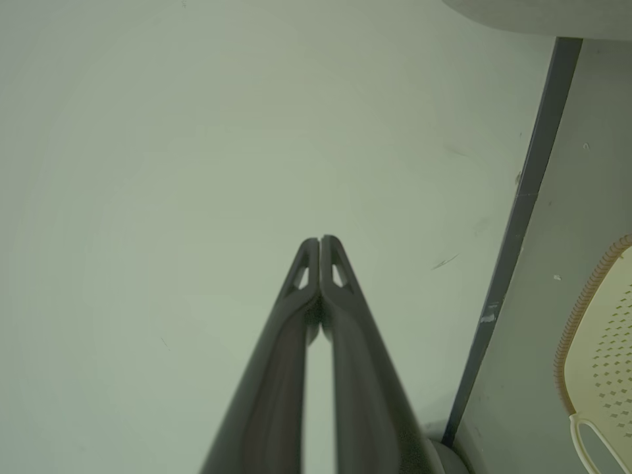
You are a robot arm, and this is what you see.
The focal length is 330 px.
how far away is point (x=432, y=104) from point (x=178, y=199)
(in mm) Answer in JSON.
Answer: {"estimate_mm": 431}
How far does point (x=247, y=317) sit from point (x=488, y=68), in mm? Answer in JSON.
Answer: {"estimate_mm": 632}
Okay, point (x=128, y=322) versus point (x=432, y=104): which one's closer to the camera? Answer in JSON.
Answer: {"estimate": "point (x=432, y=104)"}
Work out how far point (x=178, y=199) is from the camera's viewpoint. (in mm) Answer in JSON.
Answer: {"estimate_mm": 531}
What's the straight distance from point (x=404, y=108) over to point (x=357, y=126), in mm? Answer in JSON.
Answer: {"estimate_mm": 76}
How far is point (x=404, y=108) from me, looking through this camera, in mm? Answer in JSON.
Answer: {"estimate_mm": 506}
